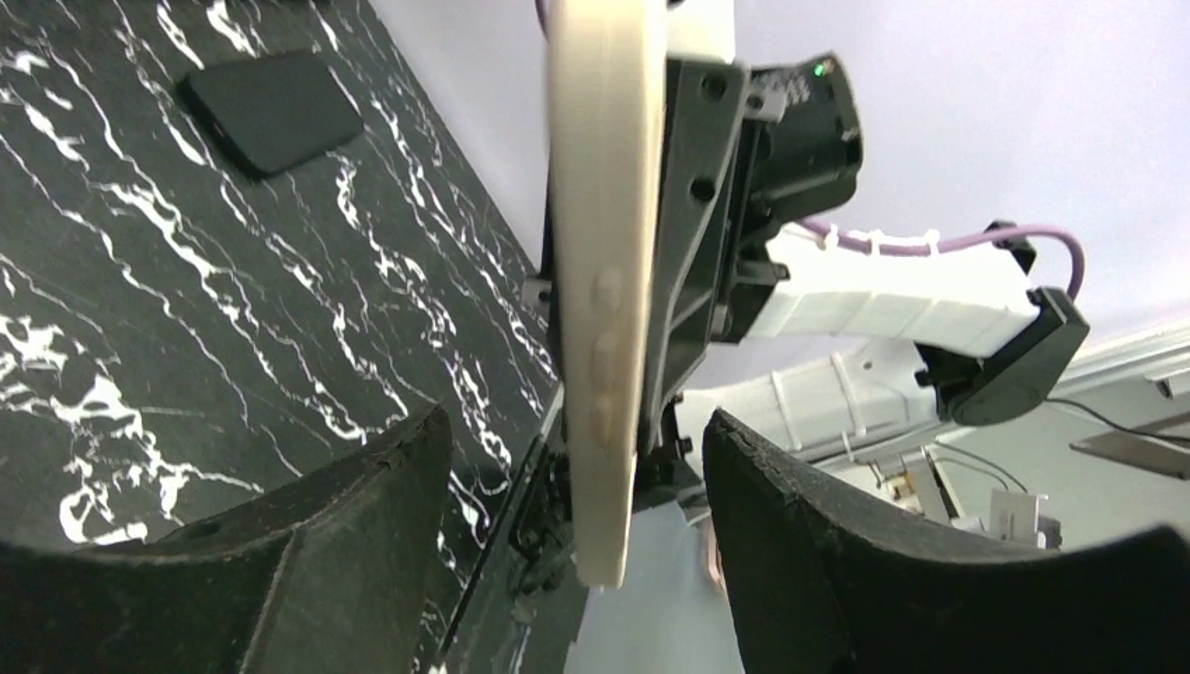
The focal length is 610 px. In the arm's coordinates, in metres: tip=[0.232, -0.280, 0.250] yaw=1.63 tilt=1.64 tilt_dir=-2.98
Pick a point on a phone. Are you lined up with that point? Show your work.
Phone: at (270, 104)
Where the gripper would land if lowered straight down: (64, 620)
Error right in the image: about -0.070 m, ignoring height (the point only appears right of the landing spot because of the viewpoint)
Error up in the image: about 0.335 m
Image right, in the arm's axes = (cos(yaw), sin(yaw)) = (cos(1.63), sin(1.63)) = (-0.059, 0.998)
Image up, in the arm's axes = (-sin(yaw), cos(yaw)) = (-0.998, -0.059)
Move = error right * image right + error up * image up = -0.070 * (-0.059, 0.998) + 0.335 * (-0.998, -0.059) = (-0.330, -0.090) m
Target = tip + move = (0.232, -0.280) + (-0.330, -0.090) = (-0.098, -0.370) m
Length of the move = sqrt((-0.330)^2 + (-0.090)^2) = 0.342 m
Lined up (within 0.02 m)? 0.342 >= 0.02, so no
